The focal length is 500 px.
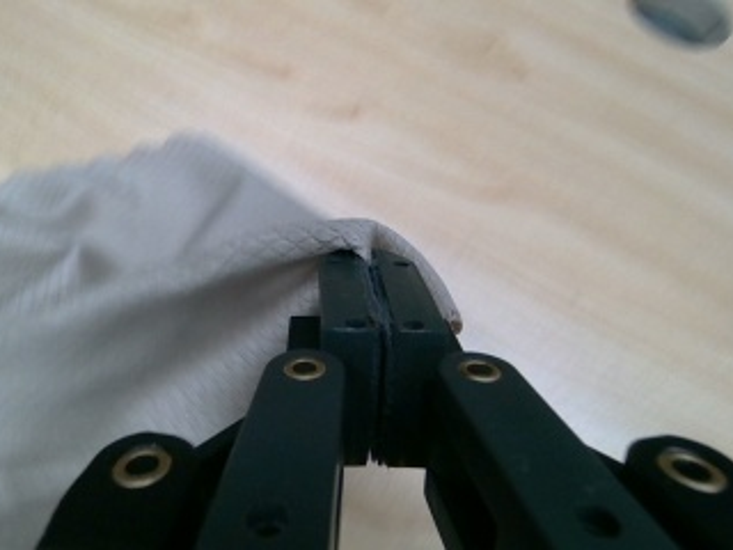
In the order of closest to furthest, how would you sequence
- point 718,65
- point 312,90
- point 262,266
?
1. point 262,266
2. point 312,90
3. point 718,65

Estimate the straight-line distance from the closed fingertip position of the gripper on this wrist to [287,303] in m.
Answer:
0.02

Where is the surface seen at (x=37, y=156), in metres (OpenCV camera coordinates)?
(-0.115, -0.041, 0.164)

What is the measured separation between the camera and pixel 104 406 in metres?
0.12

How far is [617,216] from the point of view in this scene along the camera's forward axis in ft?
0.63

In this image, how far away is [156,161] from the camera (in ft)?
0.56

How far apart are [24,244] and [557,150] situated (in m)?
0.19

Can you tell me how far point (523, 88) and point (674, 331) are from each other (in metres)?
0.11

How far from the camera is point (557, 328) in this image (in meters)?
0.17

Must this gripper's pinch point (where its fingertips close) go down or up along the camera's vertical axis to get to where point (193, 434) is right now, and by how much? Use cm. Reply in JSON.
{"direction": "down", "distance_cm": 3.3}

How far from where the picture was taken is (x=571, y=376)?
0.531 feet

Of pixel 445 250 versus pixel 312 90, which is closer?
pixel 445 250

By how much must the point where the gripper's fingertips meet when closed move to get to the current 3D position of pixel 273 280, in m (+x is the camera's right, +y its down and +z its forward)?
(-0.023, -0.005, 0.014)

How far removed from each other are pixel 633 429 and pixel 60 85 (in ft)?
0.75

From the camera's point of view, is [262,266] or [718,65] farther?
[718,65]

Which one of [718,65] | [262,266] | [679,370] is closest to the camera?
[262,266]

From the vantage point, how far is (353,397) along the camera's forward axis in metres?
0.08

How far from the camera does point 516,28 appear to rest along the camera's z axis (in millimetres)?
229

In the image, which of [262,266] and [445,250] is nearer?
[262,266]

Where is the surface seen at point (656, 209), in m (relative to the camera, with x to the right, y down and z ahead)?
(0.108, -0.025, 0.197)

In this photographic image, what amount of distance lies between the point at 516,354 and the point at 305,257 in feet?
0.26

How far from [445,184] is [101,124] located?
0.13 meters

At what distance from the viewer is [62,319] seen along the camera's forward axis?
5.05 inches

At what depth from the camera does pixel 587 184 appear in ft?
0.65

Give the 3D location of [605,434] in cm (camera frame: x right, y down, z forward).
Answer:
(7.2, 4.8, 15.6)

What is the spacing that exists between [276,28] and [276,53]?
0.01 metres

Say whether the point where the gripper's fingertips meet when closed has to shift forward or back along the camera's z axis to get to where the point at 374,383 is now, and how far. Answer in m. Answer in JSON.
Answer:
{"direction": "back", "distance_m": 0.030}
